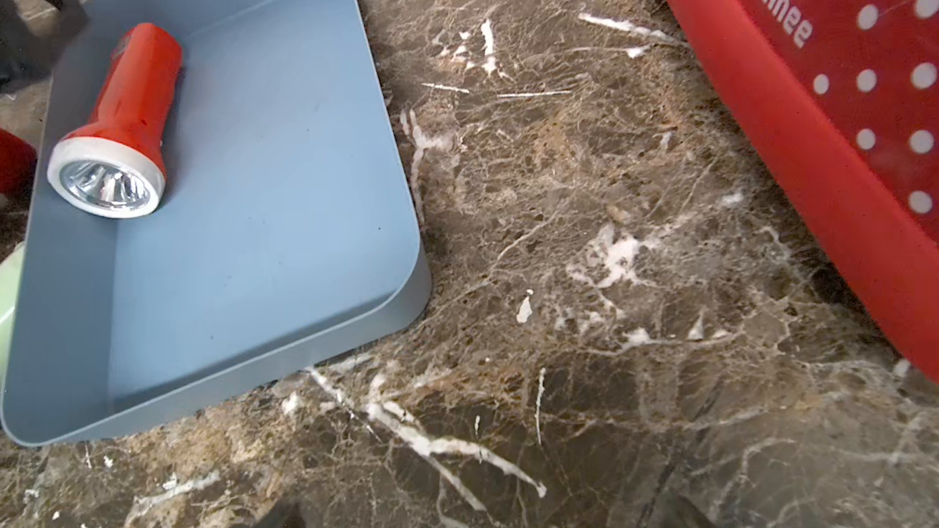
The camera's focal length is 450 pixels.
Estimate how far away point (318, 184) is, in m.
0.247
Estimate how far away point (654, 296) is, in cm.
19.2
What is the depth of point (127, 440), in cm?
21.6
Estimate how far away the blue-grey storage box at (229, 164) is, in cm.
22.6
